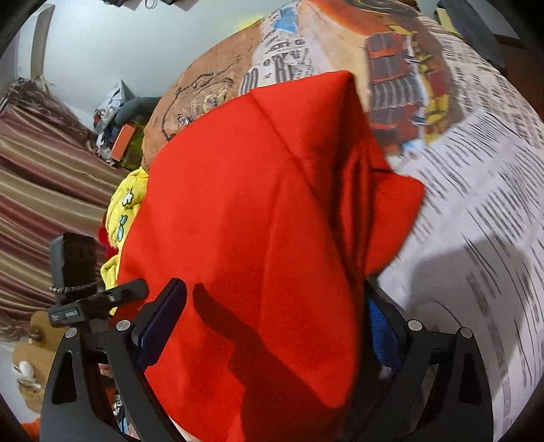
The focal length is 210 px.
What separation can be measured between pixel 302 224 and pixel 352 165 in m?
0.043

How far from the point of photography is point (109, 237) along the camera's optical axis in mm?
580

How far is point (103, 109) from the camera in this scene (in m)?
1.090

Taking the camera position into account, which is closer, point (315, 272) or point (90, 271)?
point (315, 272)

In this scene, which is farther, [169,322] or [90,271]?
[90,271]

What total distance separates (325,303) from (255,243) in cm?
4.2

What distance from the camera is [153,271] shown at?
0.155 m

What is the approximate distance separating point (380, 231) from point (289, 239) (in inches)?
2.03

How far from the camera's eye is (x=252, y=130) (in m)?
0.107

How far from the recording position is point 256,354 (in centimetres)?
9.0

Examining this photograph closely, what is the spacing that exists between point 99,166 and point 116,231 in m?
1.491

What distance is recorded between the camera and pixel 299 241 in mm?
86

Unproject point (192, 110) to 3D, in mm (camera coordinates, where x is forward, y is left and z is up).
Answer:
(413, 169, 265)

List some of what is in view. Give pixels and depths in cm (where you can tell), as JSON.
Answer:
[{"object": "striped curtain", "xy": [40, 190]}, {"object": "yellow cloth", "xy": [125, 211], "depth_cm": 48.2}]

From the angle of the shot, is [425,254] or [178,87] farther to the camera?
[178,87]

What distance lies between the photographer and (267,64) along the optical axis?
0.789 feet

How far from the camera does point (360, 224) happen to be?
0.097 m

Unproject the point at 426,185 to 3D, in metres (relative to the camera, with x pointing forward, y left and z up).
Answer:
(0.093, -0.093, 0.023)
